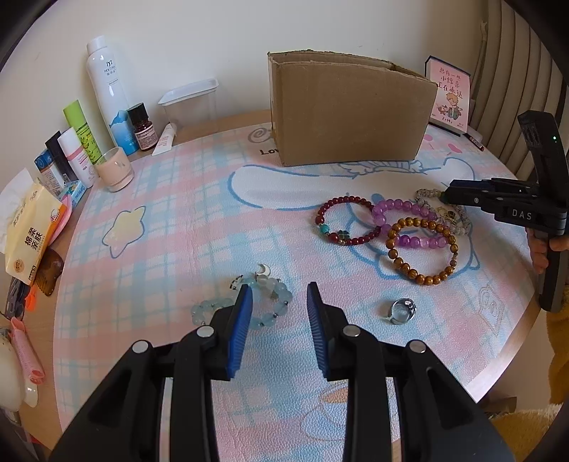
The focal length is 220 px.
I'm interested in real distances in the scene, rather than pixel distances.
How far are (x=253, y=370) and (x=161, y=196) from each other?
0.197 metres

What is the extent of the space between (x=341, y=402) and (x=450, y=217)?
0.660 ft

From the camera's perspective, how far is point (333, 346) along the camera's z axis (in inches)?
2.77

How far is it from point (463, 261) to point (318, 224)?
0.477ft

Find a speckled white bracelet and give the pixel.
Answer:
[427,194]

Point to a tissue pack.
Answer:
(30, 235)

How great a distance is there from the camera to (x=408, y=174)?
0.224 m

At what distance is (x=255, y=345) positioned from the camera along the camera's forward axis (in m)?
0.124

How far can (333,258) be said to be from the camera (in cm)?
16.1

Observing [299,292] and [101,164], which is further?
[101,164]

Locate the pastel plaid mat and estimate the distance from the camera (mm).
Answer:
(171, 227), 185 mm

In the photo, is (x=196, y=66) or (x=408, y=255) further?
(x=196, y=66)

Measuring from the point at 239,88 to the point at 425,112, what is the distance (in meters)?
0.311

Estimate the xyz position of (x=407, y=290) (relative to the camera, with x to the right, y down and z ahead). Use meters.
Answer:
(0.094, 0.039, 0.141)

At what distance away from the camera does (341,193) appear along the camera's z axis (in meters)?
0.204

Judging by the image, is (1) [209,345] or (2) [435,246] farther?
(2) [435,246]

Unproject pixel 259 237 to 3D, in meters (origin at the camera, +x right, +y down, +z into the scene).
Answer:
(-0.017, -0.001, 0.175)

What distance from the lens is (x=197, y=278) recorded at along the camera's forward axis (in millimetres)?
154

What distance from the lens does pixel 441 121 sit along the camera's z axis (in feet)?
0.997

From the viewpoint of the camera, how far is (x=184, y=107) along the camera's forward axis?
1.001 feet
